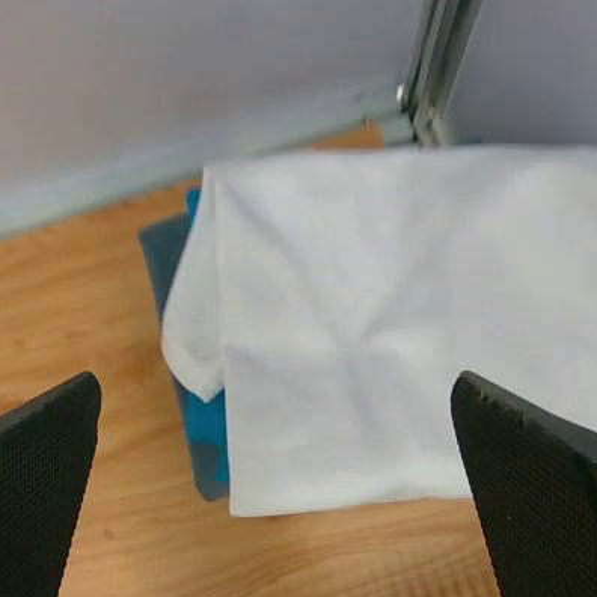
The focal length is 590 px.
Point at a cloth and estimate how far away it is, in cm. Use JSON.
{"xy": [345, 281], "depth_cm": 34.6}
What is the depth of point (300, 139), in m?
0.515
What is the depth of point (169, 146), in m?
0.508
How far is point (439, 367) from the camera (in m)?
0.323
